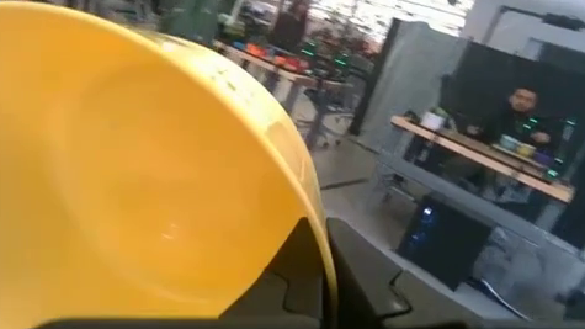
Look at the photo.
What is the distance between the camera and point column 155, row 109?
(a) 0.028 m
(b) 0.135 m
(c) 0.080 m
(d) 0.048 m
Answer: b
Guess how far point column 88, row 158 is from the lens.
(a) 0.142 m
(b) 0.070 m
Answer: a
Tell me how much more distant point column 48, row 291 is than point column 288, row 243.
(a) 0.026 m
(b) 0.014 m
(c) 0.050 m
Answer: c
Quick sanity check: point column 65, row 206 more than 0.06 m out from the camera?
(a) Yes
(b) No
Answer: a
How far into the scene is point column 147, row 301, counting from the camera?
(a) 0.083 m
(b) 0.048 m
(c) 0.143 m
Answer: c
